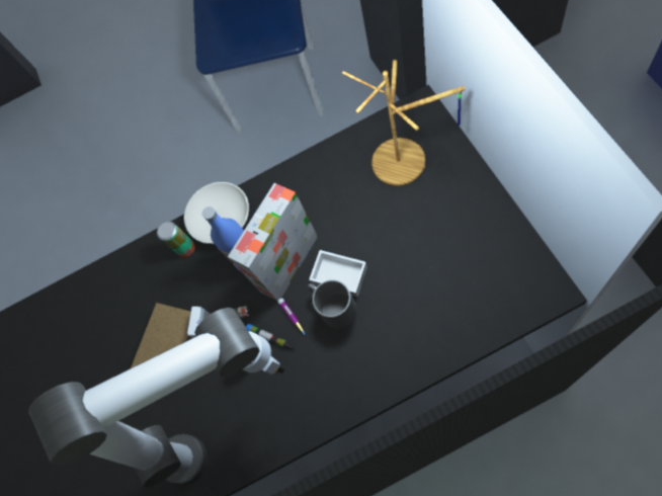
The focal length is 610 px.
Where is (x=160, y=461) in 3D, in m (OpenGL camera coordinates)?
(-0.352, -0.439, -1.263)

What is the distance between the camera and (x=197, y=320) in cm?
149.3

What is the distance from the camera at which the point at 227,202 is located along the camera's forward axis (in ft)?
5.58

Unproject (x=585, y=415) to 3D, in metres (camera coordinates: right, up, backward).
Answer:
(0.857, -0.564, -2.075)

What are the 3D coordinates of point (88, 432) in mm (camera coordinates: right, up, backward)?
(-363, -276, -914)

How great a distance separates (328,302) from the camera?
5.069 feet

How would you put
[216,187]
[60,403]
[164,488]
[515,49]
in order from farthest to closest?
[216,187] > [164,488] > [515,49] > [60,403]

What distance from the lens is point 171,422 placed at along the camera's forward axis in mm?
1507

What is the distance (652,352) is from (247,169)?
1723mm

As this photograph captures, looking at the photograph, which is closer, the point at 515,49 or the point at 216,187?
the point at 515,49

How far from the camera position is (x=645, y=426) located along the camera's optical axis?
2032 mm

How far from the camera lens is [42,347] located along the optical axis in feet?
5.39

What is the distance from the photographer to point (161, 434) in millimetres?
1307

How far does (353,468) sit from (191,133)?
2.08 m

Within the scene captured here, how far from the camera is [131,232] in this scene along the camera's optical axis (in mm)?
2654

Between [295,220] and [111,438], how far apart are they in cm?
63.2

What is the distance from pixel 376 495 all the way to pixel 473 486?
327 mm

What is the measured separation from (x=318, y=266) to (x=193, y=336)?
356 millimetres

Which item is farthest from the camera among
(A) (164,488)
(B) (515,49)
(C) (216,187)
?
(C) (216,187)

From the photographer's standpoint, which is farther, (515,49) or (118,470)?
(118,470)

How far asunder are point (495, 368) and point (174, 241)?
1.25 metres

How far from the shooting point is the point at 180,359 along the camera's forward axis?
1.04m
